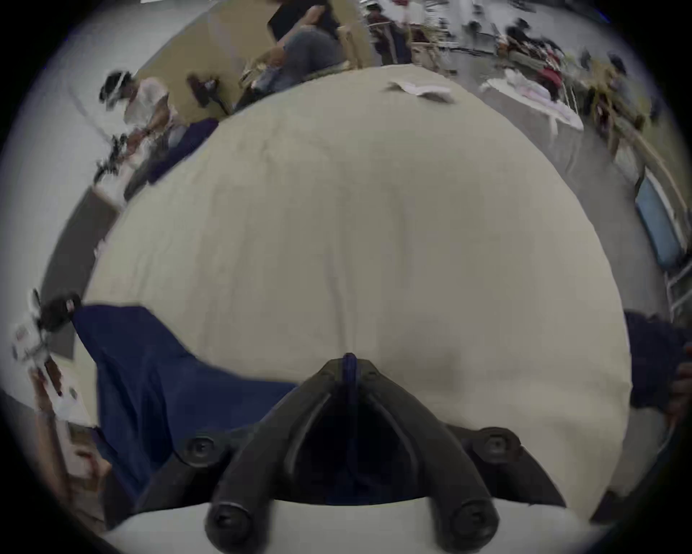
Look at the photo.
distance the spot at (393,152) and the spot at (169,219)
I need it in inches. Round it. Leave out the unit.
14
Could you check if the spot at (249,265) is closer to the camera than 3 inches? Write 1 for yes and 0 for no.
0
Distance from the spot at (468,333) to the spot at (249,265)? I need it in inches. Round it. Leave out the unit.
7
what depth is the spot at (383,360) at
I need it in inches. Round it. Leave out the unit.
4
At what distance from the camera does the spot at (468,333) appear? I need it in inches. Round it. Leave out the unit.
4
